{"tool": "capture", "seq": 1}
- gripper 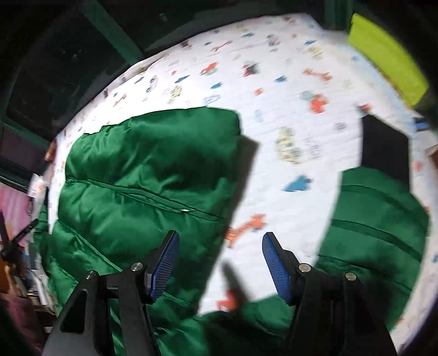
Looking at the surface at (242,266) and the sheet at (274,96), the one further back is the sheet at (274,96).
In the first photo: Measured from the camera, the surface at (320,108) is 167 millimetres away.
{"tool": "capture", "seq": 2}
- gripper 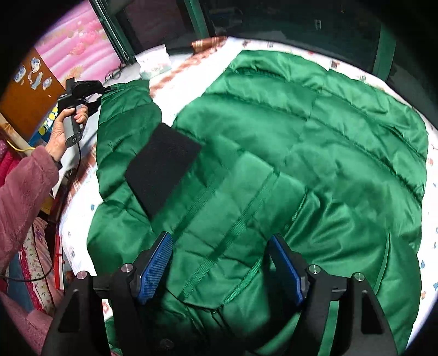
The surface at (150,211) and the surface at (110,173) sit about 94 millimetres from each other.
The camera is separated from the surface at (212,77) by 351 millimetres.
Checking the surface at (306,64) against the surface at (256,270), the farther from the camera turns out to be the surface at (306,64).
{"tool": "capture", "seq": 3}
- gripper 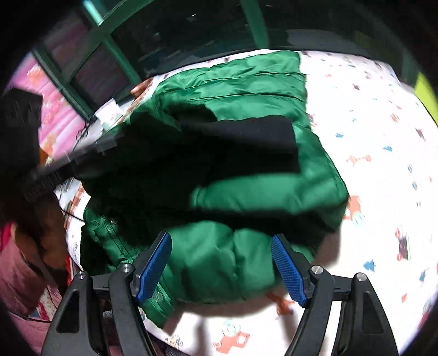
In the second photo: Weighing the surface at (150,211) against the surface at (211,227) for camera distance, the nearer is the surface at (211,227).
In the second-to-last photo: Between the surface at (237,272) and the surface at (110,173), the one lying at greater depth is the surface at (110,173).
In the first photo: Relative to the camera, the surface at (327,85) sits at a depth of 172 millimetres.
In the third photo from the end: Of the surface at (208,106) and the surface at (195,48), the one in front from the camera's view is the surface at (208,106).
